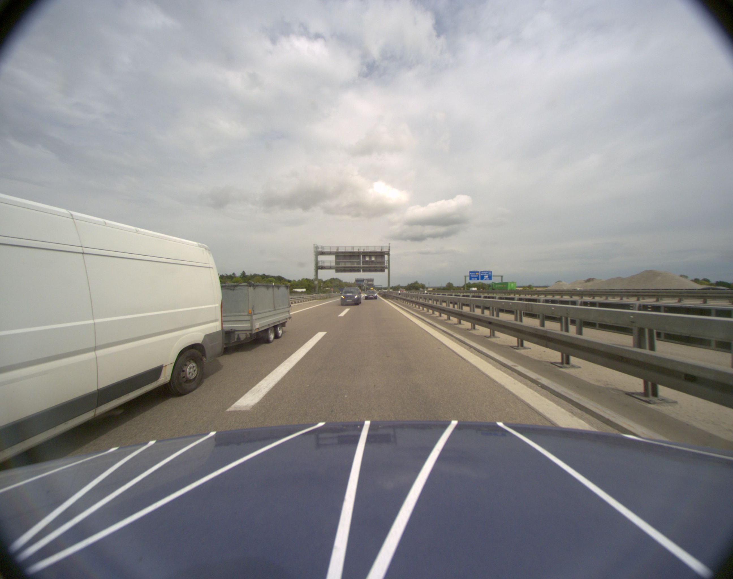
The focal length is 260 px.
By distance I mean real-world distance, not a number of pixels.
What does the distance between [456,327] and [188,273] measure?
865 centimetres

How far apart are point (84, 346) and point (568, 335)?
11.3 m

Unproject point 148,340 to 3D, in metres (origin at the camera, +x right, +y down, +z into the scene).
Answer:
(-2.77, 0.60, 3.24)

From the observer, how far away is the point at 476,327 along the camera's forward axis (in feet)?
23.1

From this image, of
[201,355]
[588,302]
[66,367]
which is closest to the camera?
[66,367]

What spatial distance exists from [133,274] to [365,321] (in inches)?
411

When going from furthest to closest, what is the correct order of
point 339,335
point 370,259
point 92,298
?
point 370,259, point 339,335, point 92,298

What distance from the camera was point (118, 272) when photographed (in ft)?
9.72

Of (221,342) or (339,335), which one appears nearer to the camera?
(221,342)

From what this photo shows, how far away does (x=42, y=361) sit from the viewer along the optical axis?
7.22ft

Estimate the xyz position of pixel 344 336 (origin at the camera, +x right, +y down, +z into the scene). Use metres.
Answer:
(-0.84, 1.56, 9.08)

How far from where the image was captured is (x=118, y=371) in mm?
2840

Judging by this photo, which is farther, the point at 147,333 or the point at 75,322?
the point at 147,333

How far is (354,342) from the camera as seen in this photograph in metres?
8.11

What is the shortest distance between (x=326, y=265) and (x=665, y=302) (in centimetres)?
4519

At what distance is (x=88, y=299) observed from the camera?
8.55ft

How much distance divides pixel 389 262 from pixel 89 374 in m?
50.6

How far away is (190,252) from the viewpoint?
4.34m

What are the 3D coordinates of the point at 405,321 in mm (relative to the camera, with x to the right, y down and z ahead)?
(1850, 1465, 12843)

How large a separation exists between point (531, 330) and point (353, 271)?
1764 inches

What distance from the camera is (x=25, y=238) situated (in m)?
2.20

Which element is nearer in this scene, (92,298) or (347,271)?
(92,298)

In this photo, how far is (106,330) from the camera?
2758 mm
